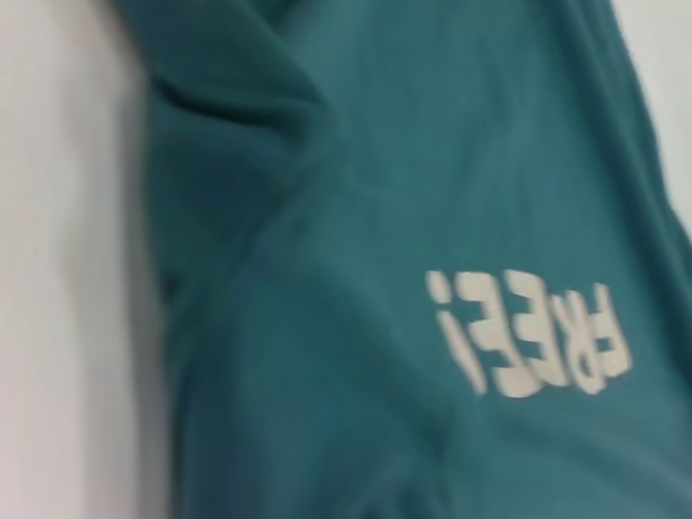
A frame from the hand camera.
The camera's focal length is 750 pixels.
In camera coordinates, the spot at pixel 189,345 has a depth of 7.1 in.
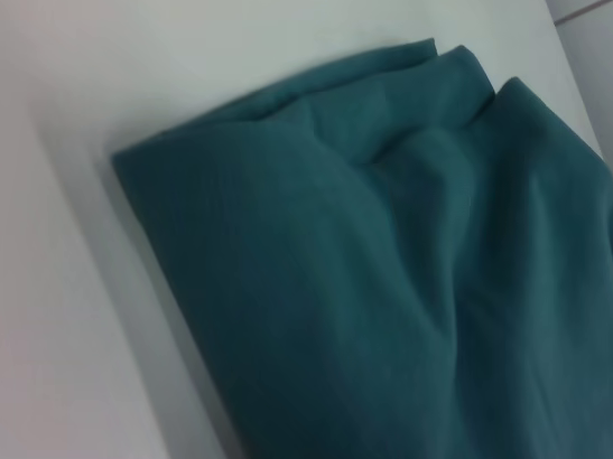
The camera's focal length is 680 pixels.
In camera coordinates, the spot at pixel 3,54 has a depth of 6.6 in.
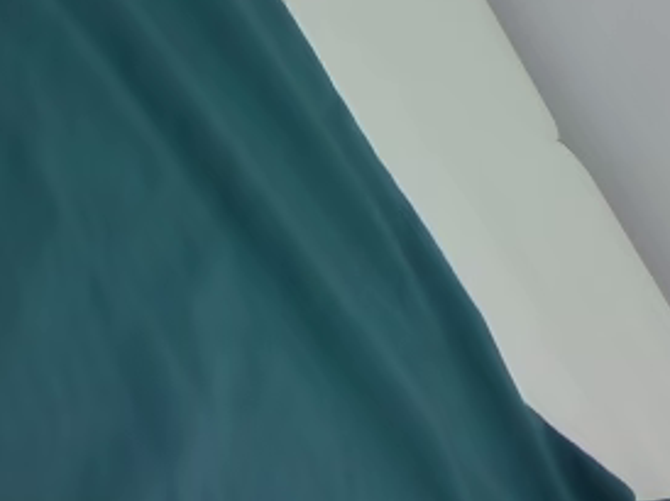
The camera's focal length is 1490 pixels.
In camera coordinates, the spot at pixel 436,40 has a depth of 31.6 in.
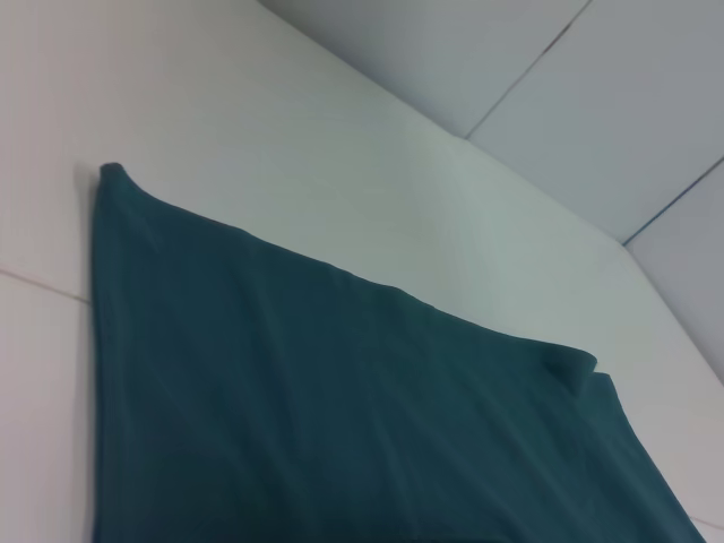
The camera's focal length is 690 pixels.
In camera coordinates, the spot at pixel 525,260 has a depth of 29.6 in.
